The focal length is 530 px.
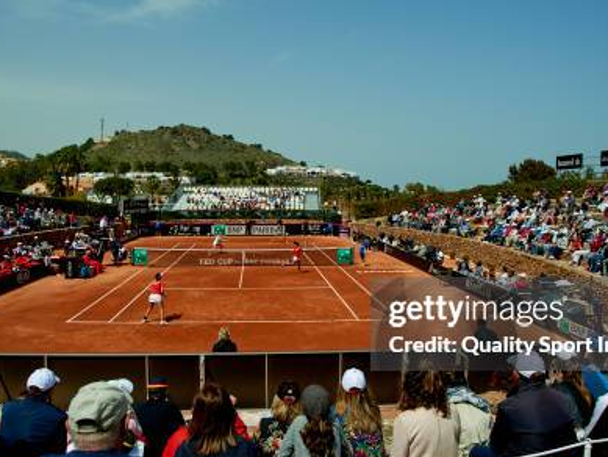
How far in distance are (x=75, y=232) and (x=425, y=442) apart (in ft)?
149

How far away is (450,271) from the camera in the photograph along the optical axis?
98.5 ft

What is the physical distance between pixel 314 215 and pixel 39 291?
43.9 metres

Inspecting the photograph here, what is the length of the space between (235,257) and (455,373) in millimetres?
31090

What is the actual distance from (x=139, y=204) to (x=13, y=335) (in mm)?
43506

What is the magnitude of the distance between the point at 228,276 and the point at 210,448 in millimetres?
29607

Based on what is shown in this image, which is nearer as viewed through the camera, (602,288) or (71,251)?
(602,288)

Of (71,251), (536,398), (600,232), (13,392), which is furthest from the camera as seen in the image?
(71,251)

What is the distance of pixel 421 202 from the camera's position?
6152cm

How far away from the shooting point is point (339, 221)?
65.2 m

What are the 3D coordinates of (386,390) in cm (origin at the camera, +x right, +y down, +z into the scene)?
(191, 376, 1256)

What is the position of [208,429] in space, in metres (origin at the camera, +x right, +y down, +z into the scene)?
(-0.83, 1.75, 4.66)

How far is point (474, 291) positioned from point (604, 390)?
19059 millimetres

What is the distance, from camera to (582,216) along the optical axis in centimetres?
3189

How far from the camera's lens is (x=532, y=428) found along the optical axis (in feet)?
19.3

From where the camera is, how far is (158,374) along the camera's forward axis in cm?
1191

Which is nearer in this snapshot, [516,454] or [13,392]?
[516,454]

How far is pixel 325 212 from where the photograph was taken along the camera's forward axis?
69498 mm

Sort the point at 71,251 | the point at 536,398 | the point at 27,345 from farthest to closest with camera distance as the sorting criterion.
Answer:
1. the point at 71,251
2. the point at 27,345
3. the point at 536,398

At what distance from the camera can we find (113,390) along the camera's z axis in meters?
2.81

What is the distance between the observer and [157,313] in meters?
23.5

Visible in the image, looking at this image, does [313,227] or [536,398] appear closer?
[536,398]

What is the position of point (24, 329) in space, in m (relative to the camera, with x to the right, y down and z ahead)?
(-11.01, 3.96, 20.65)
